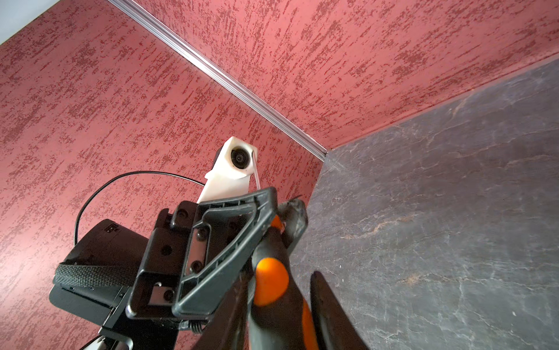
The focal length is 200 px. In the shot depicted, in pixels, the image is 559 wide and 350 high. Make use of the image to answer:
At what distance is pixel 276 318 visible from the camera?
0.073 metres

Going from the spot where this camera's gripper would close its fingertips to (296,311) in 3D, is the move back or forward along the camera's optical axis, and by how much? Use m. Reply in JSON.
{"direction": "back", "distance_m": 0.019}

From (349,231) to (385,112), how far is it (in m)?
0.323

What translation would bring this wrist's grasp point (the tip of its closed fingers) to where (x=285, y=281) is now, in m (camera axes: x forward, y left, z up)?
(-0.011, -0.005, 0.006)

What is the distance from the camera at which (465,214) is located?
0.293 meters

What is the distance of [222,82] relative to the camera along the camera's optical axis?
71.2cm

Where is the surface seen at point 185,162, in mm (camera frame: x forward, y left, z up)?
(629, 289, 23)

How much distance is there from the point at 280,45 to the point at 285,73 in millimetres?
81

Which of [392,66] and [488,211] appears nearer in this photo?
[488,211]

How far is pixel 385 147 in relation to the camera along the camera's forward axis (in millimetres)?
513

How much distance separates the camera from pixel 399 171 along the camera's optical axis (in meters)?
0.437

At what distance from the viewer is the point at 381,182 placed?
46.4 cm

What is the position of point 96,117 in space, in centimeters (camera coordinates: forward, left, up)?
(55.4, 50.6, 14.0)

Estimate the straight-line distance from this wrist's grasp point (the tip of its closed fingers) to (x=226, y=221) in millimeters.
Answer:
61

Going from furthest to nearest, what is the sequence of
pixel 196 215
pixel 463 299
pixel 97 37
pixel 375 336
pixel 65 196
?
pixel 97 37, pixel 65 196, pixel 375 336, pixel 463 299, pixel 196 215

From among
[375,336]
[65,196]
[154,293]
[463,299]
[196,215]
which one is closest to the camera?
[154,293]

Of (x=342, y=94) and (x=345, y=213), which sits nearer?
(x=345, y=213)

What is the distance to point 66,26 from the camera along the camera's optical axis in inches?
22.02

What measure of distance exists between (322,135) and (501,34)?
487 millimetres

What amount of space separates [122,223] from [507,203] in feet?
2.582

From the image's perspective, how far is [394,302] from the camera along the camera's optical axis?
0.317 m

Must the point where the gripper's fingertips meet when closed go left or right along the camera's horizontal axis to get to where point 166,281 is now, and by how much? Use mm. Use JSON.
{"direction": "left", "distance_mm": 72}

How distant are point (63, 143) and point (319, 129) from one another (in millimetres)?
761

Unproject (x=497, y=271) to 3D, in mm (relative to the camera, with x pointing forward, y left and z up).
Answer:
(238, -269, -115)

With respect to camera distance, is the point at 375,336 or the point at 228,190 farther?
the point at 375,336

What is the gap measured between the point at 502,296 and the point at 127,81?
0.894 m

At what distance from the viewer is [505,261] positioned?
23.7 cm
